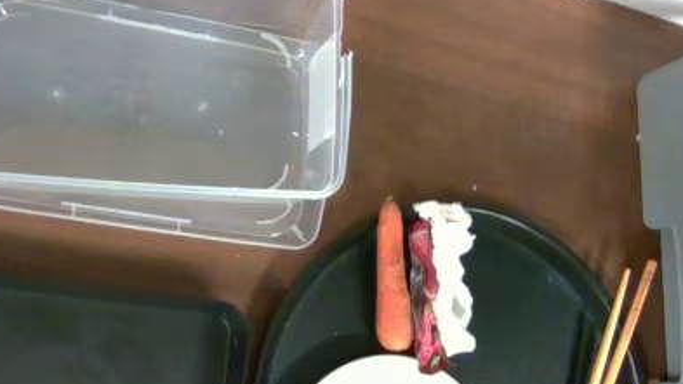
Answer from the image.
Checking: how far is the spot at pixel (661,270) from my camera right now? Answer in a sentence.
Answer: The camera is 0.591 m from the spot at pixel (661,270).
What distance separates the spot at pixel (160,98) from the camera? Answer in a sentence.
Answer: The depth is 0.479 m.
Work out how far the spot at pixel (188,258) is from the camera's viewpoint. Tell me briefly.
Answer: Somewhere near 0.457 m.
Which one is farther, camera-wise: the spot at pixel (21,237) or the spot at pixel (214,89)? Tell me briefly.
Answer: the spot at pixel (214,89)
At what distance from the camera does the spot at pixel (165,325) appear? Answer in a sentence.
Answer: It's 0.436 m away.
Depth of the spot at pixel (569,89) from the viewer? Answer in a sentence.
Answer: Its depth is about 0.615 m.
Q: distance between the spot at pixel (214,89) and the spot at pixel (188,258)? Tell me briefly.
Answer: Close to 0.150 m.
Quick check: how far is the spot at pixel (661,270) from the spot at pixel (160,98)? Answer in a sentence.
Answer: I'd say 0.512 m.
